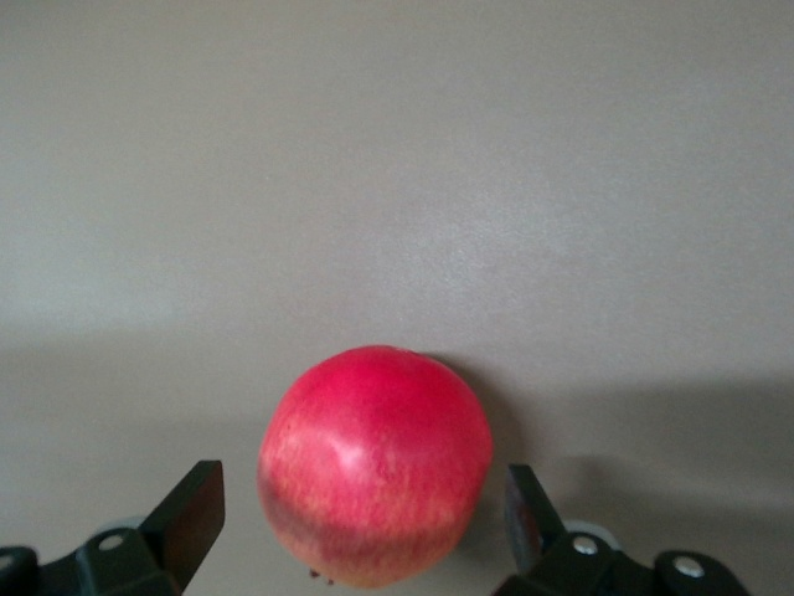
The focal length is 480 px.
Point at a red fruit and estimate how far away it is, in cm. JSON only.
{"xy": [376, 452], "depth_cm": 13.7}
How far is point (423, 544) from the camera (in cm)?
14.0
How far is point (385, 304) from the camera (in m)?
0.217
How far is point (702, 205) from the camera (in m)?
0.168
